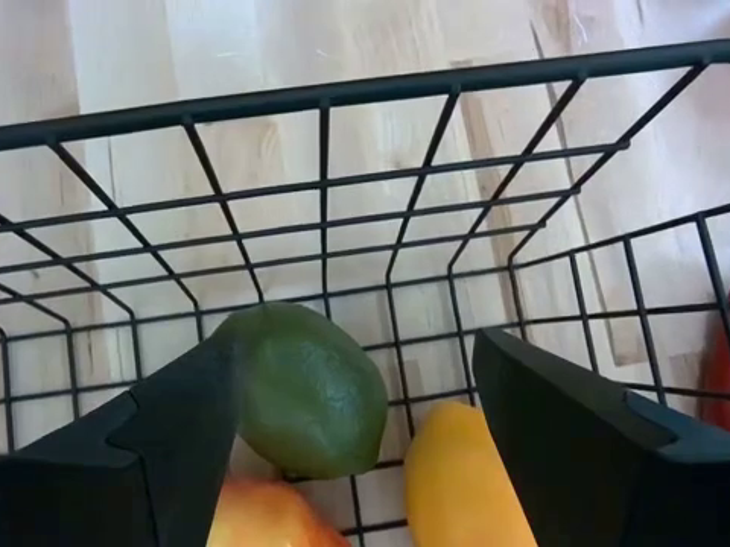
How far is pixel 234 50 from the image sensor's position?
0.229 meters

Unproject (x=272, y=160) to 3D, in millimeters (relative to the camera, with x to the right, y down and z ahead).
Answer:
(-43, -52, 224)

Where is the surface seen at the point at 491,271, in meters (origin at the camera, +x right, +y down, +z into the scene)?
(0.056, -0.001, 0.227)

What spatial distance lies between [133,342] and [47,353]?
3.7 centimetres

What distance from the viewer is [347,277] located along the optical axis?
22.1 cm

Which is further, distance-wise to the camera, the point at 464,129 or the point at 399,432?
the point at 464,129

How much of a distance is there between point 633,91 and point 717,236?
0.257ft

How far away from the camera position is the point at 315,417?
0.165 meters

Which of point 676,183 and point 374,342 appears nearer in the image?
point 374,342

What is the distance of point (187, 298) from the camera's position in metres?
0.212

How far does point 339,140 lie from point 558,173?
10.3 cm

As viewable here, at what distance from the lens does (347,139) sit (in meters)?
0.230

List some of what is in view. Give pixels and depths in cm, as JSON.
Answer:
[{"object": "green avocado", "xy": [301, 389], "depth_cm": 16.6}]

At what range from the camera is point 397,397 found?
21.6cm

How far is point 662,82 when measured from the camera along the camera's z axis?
0.249m

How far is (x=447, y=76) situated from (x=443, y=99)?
0.141 meters

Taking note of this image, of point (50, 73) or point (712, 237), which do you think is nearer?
point (50, 73)

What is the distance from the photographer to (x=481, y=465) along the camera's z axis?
0.551 feet
